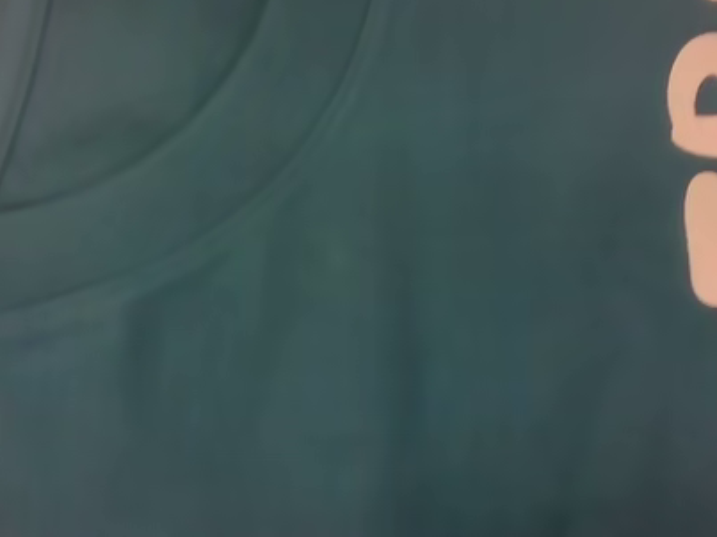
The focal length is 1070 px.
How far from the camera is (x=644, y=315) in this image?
0.283m

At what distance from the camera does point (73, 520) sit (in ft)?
0.799

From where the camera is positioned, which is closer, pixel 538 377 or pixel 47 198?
pixel 47 198

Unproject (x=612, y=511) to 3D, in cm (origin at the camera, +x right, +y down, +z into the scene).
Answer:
(6.5, 6.2, 28.1)

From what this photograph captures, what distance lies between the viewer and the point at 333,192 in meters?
0.260

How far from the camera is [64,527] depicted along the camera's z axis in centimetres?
24.3

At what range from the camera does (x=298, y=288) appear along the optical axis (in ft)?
0.845

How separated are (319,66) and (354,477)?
0.100m

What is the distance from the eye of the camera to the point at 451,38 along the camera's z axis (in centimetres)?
26.8

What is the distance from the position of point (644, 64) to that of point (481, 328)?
0.081m

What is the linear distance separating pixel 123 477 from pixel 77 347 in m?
0.032

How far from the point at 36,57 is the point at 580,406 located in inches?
6.21

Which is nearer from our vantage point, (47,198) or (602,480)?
(47,198)

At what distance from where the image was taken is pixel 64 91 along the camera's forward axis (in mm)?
242

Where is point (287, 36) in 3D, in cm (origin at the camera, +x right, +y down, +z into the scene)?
(-1.7, -5.5, 25.6)

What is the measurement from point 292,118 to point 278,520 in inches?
3.78

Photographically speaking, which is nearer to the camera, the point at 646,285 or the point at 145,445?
the point at 145,445

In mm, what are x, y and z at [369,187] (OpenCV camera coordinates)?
(3, -20, 262)

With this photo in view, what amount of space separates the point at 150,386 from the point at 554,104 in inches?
4.84

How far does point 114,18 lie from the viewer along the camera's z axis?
24.5 centimetres

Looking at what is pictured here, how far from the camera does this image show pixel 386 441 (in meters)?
0.264
